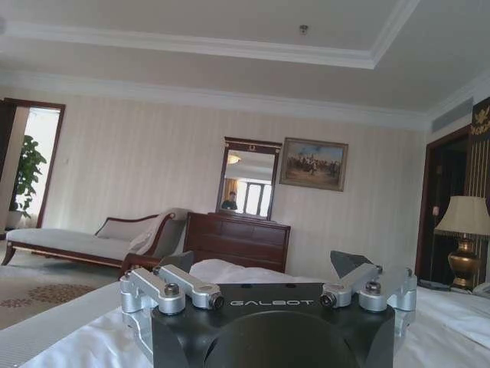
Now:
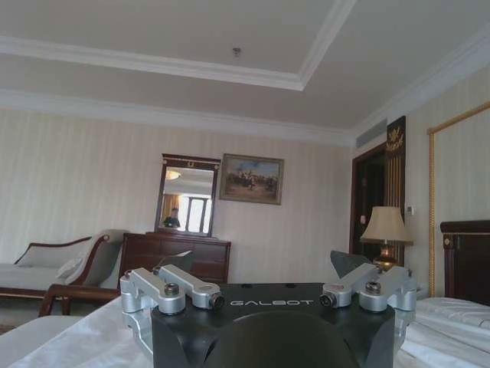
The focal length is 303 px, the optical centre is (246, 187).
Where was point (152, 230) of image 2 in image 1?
[214, 211]
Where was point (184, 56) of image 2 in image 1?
[250, 37]
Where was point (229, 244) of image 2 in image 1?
[288, 228]
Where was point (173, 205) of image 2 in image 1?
[231, 188]
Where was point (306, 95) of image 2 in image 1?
[377, 74]
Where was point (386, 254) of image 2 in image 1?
[464, 248]
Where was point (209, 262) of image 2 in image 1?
[268, 245]
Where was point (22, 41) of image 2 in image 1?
[103, 32]
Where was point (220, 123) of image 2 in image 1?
[283, 106]
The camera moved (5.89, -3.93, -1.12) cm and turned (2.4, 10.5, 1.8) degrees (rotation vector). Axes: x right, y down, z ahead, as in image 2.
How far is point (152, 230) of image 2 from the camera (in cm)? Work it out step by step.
Same point in image 1: (214, 211)
Lens distortion: small
Corrected for the turn = (214, 211) rotated by (-2.4, -10.5, -1.8) degrees = (157, 227)
Parallax in x = 157 − 152 = 5 px, too small to triangulate
Depth ≈ 375.5 cm
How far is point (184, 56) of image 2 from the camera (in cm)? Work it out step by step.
Same point in image 1: (250, 37)
Lens distortion: small
Corrected for the turn = (250, 37) rotated by (-2.4, -10.5, -1.8) degrees = (190, 51)
Parallax in x = 190 − 184 = 6 px, too small to triangulate
Depth ≈ 293.3 cm
